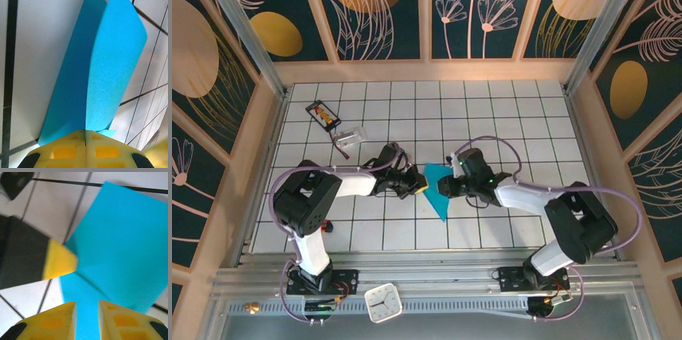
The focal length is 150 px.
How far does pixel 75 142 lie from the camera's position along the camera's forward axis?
0.07 meters

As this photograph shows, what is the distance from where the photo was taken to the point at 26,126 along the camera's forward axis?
0.08 m

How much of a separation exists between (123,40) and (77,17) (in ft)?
0.15

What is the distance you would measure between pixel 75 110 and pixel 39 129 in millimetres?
26

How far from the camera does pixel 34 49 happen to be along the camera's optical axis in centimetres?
7.0

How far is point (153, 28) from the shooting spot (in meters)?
0.18

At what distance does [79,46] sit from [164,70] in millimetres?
280

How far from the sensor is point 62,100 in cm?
9.3

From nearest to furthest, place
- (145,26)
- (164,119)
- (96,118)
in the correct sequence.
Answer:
(96,118) < (145,26) < (164,119)

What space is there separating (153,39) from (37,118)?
7.07 inches

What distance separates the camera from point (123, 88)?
15.2cm

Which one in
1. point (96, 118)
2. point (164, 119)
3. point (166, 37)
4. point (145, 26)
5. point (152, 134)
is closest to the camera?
point (96, 118)

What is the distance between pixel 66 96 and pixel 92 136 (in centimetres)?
2.9

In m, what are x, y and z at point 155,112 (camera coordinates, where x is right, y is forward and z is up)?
(0.189, 0.392, -0.077)

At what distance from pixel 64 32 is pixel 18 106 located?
0.05 metres

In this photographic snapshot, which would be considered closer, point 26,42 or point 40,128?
point 26,42

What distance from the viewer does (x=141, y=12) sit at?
142 millimetres

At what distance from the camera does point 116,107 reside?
0.515ft

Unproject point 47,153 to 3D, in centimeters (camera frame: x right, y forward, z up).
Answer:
(-1.6, 6.3, -3.0)

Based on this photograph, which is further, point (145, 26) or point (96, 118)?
point (145, 26)

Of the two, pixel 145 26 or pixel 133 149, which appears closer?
pixel 133 149

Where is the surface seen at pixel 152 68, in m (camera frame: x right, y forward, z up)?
(0.110, 0.236, 0.024)

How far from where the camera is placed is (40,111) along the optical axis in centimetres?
8.5
